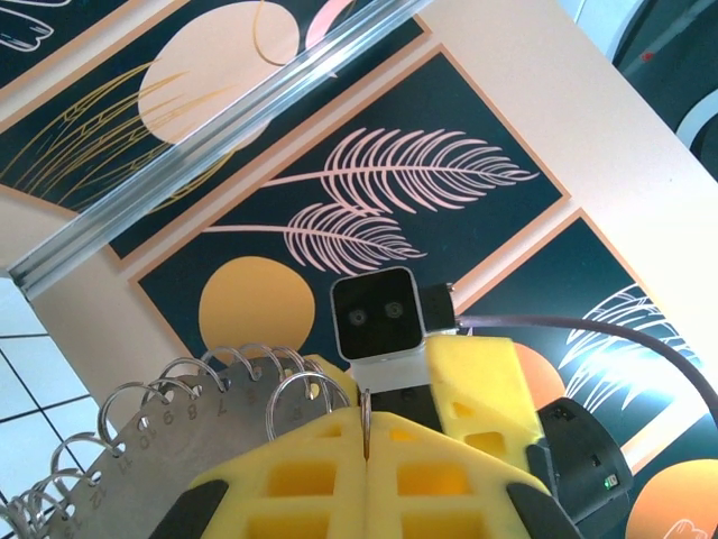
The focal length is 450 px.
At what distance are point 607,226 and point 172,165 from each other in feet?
2.247

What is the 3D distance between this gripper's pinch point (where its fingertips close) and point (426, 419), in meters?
0.098

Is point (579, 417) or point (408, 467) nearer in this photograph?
point (408, 467)

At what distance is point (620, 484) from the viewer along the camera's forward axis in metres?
0.221

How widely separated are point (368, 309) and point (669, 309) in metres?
0.678

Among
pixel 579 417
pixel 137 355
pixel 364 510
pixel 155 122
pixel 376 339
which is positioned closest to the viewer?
pixel 364 510

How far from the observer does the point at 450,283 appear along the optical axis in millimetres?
689

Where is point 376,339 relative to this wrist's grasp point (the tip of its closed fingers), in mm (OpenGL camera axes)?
(8, 3, -111)

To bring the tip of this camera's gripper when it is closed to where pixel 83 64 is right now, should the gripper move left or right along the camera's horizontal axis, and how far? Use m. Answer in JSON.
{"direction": "left", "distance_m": 0.279}

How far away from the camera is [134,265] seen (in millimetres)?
688

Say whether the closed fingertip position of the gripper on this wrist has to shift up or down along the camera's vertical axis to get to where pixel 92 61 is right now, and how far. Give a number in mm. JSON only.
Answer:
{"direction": "up", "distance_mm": 249}

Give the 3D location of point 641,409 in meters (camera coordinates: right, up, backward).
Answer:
(0.436, -0.210, -0.674)

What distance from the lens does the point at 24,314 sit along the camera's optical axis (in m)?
0.573

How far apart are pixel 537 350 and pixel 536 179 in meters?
0.270

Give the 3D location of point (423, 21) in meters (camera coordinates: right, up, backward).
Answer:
(0.110, 0.412, -0.726)

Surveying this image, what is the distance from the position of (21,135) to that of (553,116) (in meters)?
0.724

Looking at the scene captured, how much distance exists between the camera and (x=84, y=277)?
68.4 centimetres

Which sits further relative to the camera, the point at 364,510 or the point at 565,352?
the point at 565,352

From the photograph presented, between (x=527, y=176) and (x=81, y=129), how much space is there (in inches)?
24.60

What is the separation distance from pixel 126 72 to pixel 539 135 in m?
0.592

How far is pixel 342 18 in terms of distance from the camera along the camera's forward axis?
67.9 cm

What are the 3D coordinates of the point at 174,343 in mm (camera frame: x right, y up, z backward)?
(-280, -109, -678)

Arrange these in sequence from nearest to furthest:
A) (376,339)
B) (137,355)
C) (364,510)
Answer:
(364,510)
(376,339)
(137,355)

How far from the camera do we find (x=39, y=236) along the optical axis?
2.074ft

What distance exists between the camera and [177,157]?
2.219ft

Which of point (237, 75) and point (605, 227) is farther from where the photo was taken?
point (605, 227)

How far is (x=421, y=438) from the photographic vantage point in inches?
3.04
